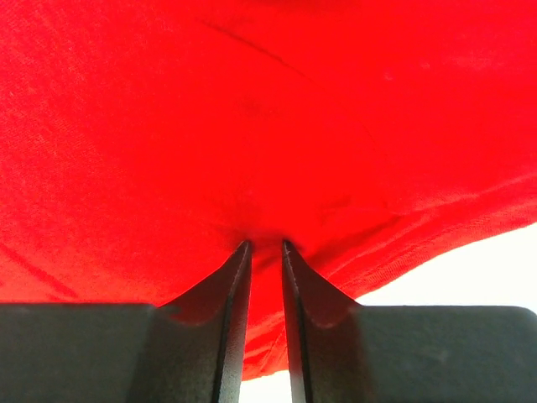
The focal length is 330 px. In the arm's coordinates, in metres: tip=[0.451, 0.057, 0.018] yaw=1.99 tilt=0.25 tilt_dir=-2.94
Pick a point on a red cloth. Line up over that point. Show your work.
Red cloth: pixel (174, 130)
Where the gripper would land: (265, 247)
Gap right in the image ≈ -0.032 m
Gap up in the image ≈ 0.056 m
Image right, in the arm's axes = (cos(yaw), sin(yaw)) = (cos(1.99), sin(1.99)) = (-0.407, 0.913)
Image up, in the arm's axes = (-sin(yaw), cos(yaw)) = (-0.913, -0.407)
Move = gap right × image right + gap up × image up = -0.032 × (-0.407, 0.913) + 0.056 × (-0.913, -0.407) = (-0.038, -0.052) m
Target = tip + move = (0.451, 0.057) + (-0.038, -0.052) = (0.413, 0.005) m
Length of the move = √((-0.038)² + (-0.052)²) = 0.064 m
Lined up to begin with (within 0.02 m)? 0.064 ≥ 0.02, so no
